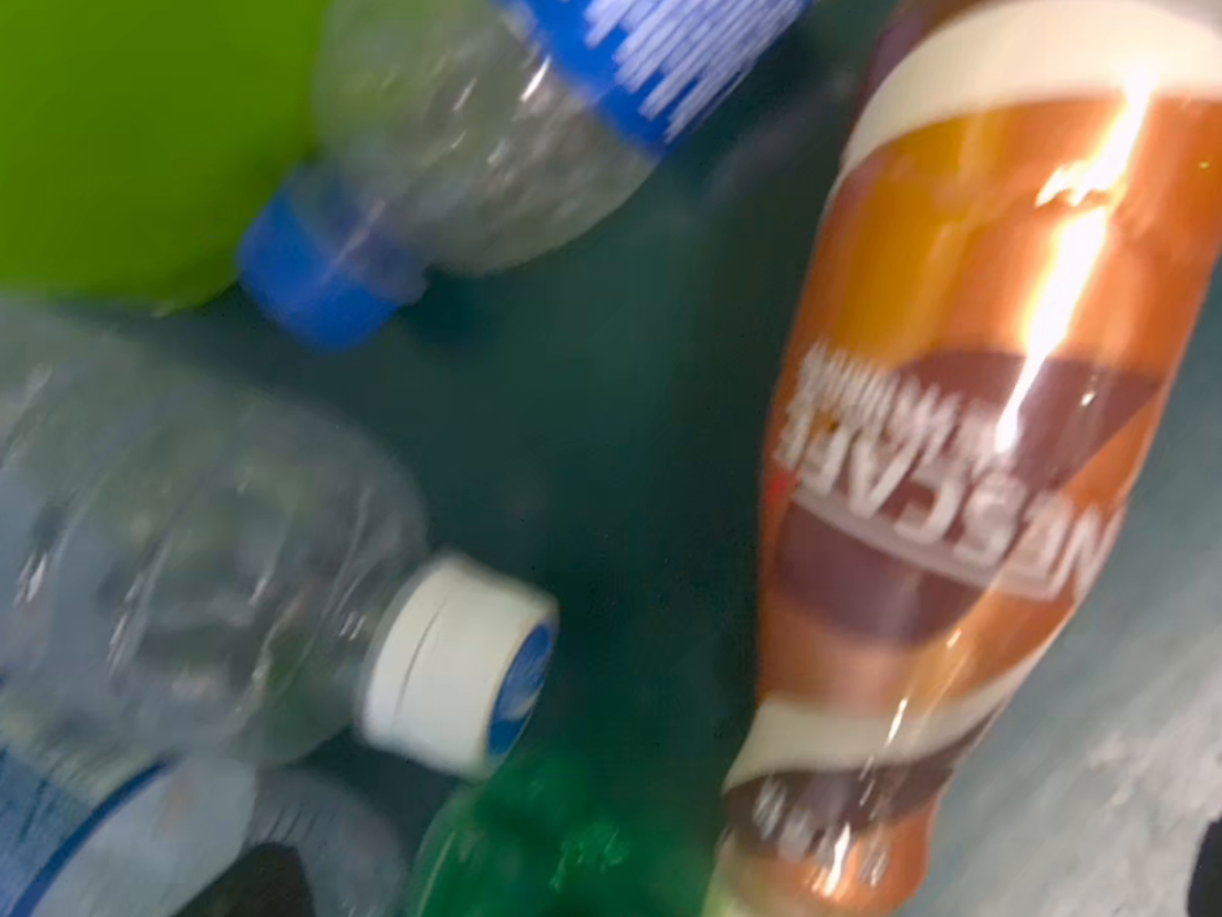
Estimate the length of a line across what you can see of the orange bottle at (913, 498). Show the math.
Physical size ~ 5.1 cm
Edge pixels: (765, 448), (1101, 563)
Apparent size = sqrt((1101 - 765)**2 + (563 - 448)**2) = 355 px
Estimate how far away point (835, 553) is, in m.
0.126
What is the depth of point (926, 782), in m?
0.134
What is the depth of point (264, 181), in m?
0.173
